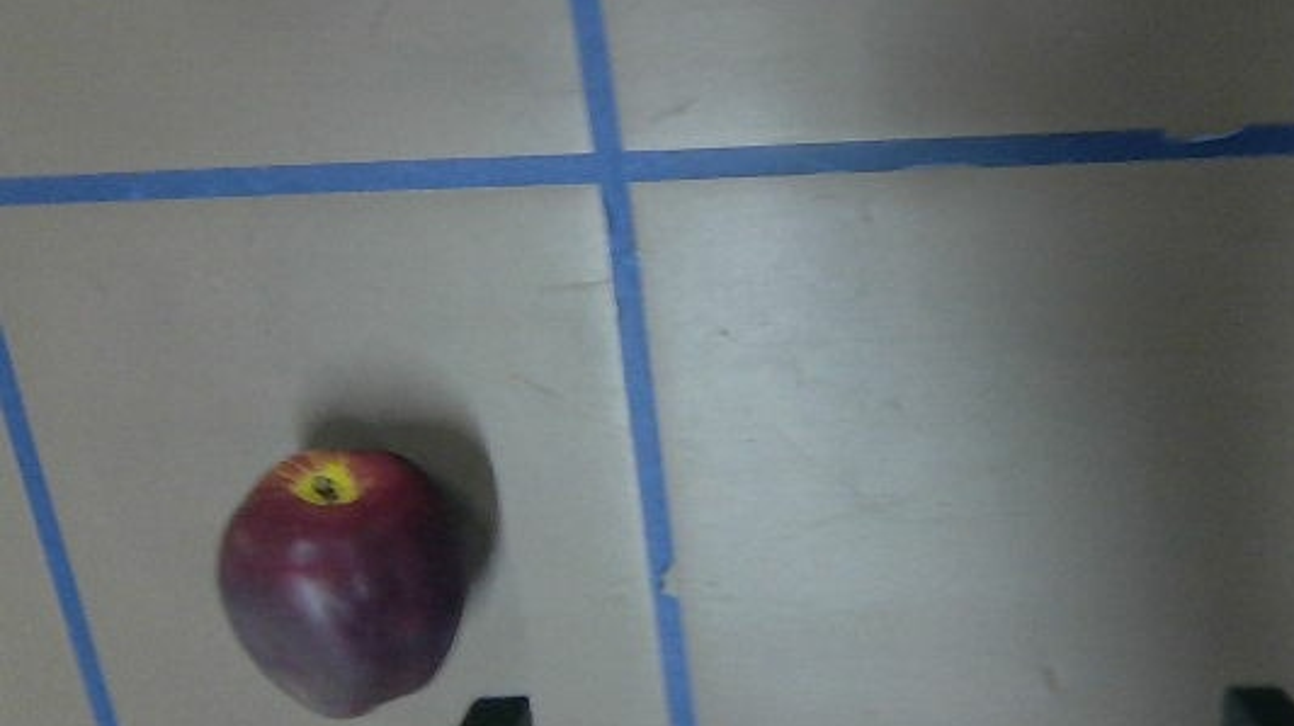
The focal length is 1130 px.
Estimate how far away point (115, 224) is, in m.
0.375
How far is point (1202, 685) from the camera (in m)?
0.398
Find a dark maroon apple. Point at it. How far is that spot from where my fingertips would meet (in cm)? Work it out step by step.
Where the fingertips would meet: pixel (870, 714), depth ≈ 16.0 cm
Dark maroon apple: pixel (343, 562), depth ≈ 34.2 cm
Forward = object depth - fingertip depth = 34.2 - 16.0 = 18.2 cm
Right of the fingertips ≈ -14.6 cm
Down from the fingertips ≈ 1.9 cm
Total distance = √(forward² + right² + down²) = √(18.2² + (-14.6)² + 1.9²) = 23.4 cm
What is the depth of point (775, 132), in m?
0.348
